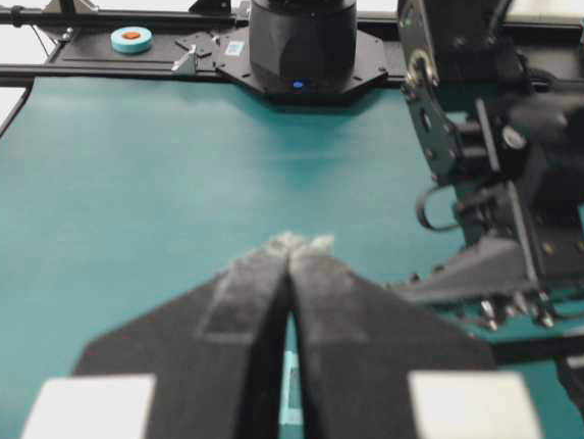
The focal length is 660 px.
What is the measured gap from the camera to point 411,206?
574mm

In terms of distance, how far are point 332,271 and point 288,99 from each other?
0.619m

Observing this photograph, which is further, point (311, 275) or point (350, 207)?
point (350, 207)

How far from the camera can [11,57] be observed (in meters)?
0.799

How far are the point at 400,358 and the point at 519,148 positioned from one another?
236 mm

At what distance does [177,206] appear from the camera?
1.858 ft

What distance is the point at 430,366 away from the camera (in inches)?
2.52

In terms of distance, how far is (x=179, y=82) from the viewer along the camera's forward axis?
73.7cm

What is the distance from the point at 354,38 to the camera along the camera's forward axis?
0.724 metres

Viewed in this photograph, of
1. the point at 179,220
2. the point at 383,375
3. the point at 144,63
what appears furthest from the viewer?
the point at 144,63

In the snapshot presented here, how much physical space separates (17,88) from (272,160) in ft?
1.058

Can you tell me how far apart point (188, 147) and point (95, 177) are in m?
0.092

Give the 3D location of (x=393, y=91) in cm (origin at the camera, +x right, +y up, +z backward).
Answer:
(11.2, 14.1, -73.4)

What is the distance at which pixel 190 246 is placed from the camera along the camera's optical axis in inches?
20.68

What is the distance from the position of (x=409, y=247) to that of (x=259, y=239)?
0.120 m

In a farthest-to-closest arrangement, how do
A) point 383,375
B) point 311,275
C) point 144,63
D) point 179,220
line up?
point 144,63 > point 179,220 > point 311,275 > point 383,375

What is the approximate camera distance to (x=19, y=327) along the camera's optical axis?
0.457 meters

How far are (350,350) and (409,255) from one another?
0.462 metres

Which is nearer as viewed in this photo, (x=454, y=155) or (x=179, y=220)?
(x=454, y=155)

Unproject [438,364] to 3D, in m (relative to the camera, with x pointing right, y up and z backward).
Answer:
(0.014, -0.014, -0.064)

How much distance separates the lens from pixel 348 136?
0.662m

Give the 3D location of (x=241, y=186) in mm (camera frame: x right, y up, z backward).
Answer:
(-45, 29, -590)
